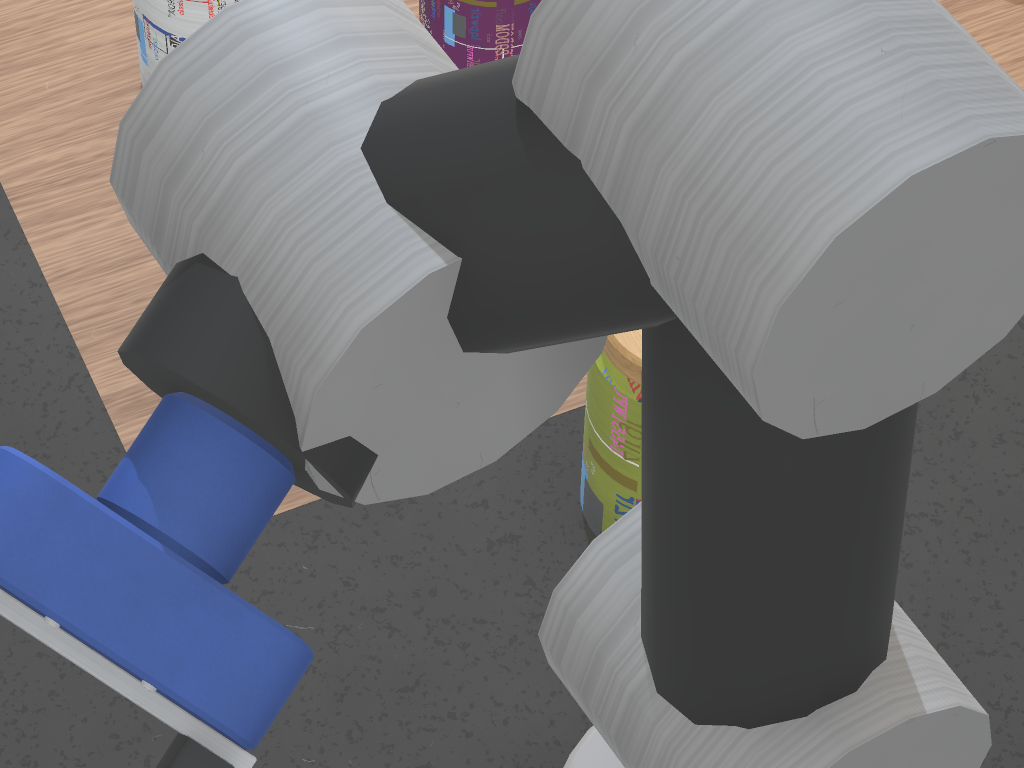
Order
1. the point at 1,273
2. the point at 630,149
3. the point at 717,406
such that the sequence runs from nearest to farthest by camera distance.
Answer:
the point at 630,149
the point at 717,406
the point at 1,273

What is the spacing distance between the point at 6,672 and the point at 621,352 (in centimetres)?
27.9

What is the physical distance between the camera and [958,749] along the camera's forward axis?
1124 mm

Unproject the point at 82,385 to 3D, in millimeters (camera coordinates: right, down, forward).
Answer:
(-180, 1, 1390)

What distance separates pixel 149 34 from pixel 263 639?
0.530m

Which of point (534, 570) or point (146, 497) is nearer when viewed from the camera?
point (146, 497)

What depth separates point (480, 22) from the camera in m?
1.432

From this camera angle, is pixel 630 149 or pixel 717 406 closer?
pixel 630 149

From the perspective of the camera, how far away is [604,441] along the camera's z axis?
1.287 meters

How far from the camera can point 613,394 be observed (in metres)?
1.259

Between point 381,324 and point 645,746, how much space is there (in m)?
0.249

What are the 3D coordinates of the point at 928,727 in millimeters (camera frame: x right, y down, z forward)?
(138, 114, 1095)

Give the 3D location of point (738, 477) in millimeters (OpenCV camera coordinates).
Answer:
(66, 27, 970)

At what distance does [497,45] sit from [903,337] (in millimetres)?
582

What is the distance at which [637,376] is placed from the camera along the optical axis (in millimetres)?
1244

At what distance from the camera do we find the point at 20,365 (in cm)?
139.6

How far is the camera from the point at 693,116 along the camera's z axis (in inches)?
33.90

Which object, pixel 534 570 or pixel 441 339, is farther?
pixel 534 570

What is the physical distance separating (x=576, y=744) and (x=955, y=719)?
0.225m

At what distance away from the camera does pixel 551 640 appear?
115.4 centimetres

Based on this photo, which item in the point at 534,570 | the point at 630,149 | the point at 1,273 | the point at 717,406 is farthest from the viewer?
the point at 1,273

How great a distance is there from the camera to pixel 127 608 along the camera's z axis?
3.129ft

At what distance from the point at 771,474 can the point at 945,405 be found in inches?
17.37
